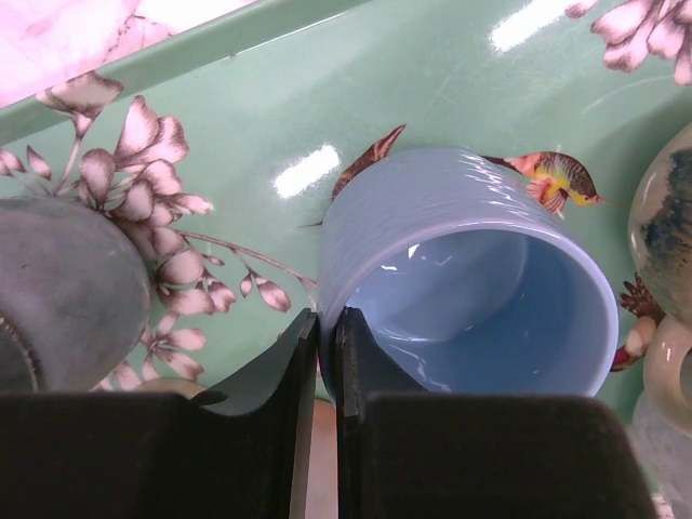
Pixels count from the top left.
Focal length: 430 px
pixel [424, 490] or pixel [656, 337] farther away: pixel [656, 337]
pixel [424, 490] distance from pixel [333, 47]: 0.19 m
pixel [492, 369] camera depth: 0.18 m
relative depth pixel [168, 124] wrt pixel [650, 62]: 0.03 m
